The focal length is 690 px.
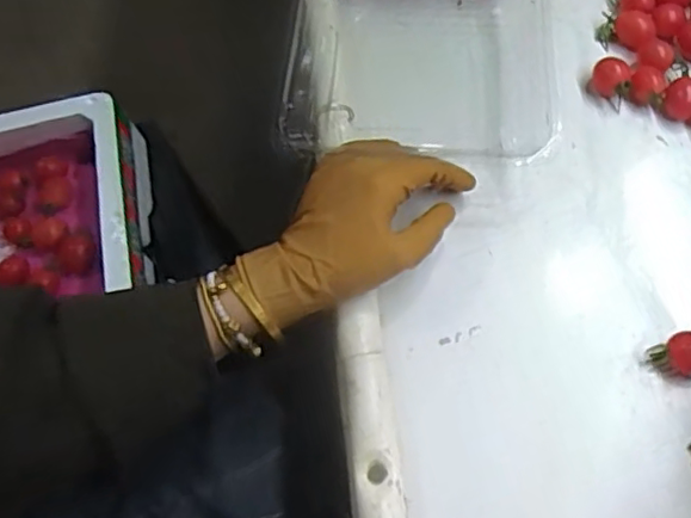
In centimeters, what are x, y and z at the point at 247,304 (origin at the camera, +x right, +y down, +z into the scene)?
(-5.0, 2.3, 40.0)

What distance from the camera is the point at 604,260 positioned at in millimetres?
422

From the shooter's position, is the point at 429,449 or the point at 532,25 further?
the point at 532,25

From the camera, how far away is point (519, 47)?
1.573 ft

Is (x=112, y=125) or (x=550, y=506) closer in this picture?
(x=550, y=506)

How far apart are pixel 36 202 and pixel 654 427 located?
59.1cm

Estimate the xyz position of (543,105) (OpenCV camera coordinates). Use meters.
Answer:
(0.141, -0.109, 0.469)

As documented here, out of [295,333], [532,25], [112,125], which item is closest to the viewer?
[532,25]

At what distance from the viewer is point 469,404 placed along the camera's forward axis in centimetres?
40.9

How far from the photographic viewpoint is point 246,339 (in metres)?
0.41

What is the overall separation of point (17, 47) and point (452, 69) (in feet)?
5.21

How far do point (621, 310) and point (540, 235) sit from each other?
70 mm

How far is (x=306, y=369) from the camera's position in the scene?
1.707 feet

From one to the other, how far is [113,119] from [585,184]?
466mm

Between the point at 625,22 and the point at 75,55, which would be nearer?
the point at 625,22

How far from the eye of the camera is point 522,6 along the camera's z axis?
47.5cm

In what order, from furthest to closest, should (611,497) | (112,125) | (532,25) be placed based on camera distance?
(112,125) → (532,25) → (611,497)

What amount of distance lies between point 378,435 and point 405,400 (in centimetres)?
3.5

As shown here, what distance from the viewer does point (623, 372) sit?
39.8 cm

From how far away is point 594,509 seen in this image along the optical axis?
37.6cm

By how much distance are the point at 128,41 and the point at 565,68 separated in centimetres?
148.0

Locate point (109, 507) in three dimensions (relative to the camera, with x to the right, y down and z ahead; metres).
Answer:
(-0.131, 0.141, 0.455)

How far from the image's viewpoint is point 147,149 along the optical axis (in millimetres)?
757
